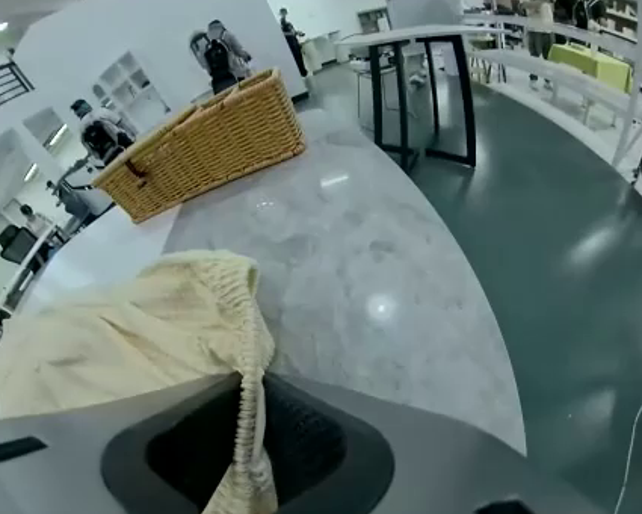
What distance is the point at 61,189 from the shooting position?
1.858m

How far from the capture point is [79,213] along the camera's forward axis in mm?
2090

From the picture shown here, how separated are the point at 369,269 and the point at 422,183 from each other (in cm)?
140.3

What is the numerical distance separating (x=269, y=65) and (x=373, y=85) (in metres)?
2.420

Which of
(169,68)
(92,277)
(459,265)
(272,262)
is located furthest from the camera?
(169,68)

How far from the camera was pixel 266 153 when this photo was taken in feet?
0.852

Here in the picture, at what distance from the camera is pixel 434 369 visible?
4.23 inches

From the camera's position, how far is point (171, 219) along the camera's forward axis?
26.7 cm

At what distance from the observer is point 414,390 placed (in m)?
0.104

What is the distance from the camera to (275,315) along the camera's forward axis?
0.144 meters

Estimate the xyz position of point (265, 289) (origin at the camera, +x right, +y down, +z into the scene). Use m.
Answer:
(-0.040, 0.024, 0.160)

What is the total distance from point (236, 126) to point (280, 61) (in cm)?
362.0

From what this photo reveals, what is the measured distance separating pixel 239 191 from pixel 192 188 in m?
0.083

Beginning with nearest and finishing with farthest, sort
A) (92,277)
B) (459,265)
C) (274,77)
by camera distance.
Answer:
(459,265), (274,77), (92,277)

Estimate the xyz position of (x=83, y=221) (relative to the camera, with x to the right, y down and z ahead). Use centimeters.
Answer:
(-340.5, -58.1, 217.4)

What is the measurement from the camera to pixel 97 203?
230.7 centimetres

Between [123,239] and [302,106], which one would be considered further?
[302,106]

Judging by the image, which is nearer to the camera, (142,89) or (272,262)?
(272,262)

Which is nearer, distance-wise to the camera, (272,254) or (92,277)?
(272,254)

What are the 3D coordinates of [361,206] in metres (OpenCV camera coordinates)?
(0.033, -0.040, 0.185)

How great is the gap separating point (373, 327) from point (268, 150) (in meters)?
0.230

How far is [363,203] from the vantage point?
18.7cm

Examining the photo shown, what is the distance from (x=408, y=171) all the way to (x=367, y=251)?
56.33 inches
